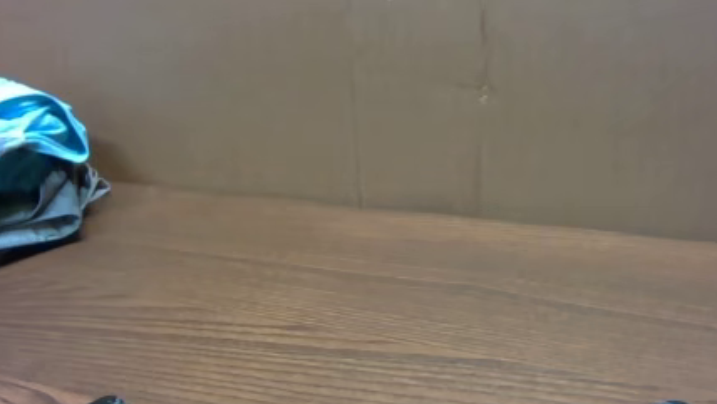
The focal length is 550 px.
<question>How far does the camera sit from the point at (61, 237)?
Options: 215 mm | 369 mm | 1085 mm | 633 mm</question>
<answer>633 mm</answer>
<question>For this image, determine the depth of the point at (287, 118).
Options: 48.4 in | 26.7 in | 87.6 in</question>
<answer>26.7 in</answer>
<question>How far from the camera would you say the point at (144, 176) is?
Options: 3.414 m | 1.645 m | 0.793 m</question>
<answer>0.793 m</answer>
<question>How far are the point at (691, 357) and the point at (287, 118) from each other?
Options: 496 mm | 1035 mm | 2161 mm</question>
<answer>496 mm</answer>
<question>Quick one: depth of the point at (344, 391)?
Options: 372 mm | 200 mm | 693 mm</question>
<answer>372 mm</answer>
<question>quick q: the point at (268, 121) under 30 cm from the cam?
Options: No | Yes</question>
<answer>No</answer>
